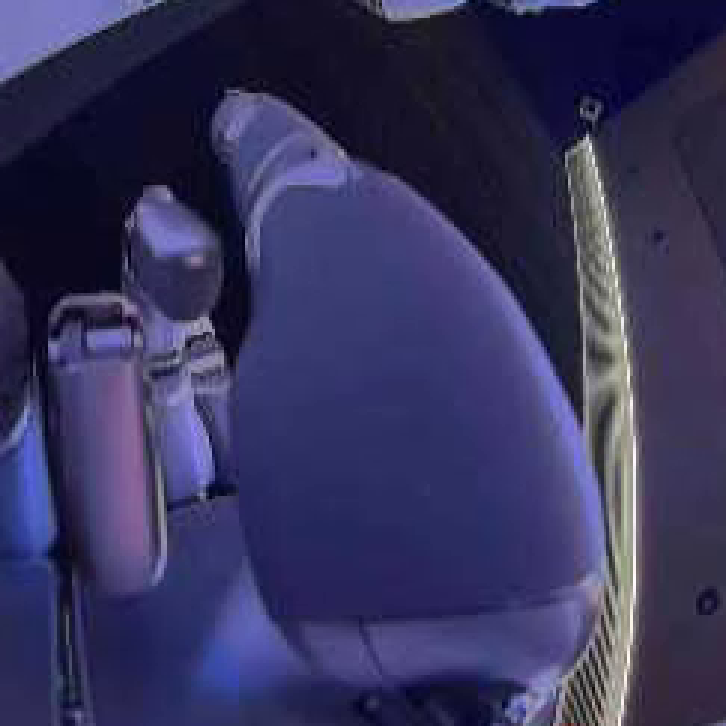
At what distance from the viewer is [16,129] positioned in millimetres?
168

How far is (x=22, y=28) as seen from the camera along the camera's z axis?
0.115 metres

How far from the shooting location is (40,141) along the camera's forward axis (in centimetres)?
21.0

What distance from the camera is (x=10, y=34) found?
0.110 m

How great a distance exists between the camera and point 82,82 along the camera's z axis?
20.3 centimetres

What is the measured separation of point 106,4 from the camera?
0.528ft
